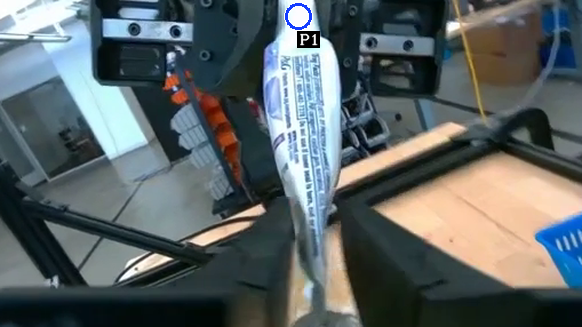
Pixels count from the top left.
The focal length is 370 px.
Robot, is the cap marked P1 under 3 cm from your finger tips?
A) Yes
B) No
B
